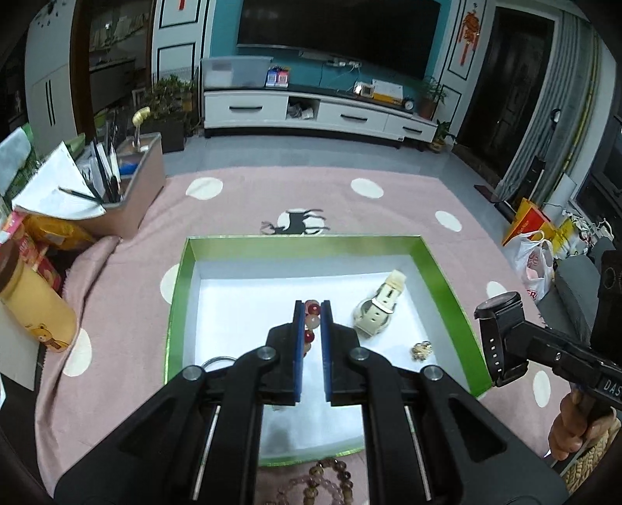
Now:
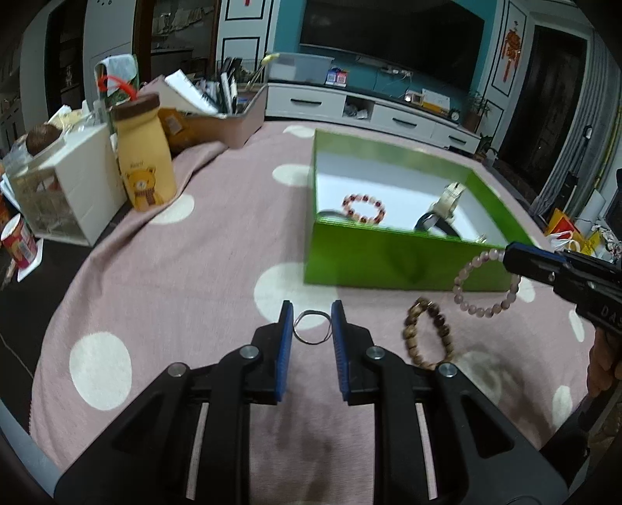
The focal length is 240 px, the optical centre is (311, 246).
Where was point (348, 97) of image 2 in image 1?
[291, 98]
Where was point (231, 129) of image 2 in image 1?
[117, 218]
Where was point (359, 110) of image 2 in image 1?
[304, 110]
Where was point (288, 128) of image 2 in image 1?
[192, 185]
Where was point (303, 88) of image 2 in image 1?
[242, 93]
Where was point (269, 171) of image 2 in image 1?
[158, 281]
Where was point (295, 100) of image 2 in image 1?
[234, 107]
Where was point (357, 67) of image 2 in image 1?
[300, 63]
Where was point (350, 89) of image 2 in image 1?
[293, 88]
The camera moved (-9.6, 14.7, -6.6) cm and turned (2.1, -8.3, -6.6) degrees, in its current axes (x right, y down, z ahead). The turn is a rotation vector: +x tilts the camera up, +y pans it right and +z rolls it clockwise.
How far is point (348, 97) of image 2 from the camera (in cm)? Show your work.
In image 1: (291, 98)
Lens distortion: too large to triangulate
Depth by eye ≈ 164.1 cm
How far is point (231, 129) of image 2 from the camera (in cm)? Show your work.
In image 1: (117, 218)
Lens distortion: too large to triangulate
Depth by eye ≈ 36.2 cm
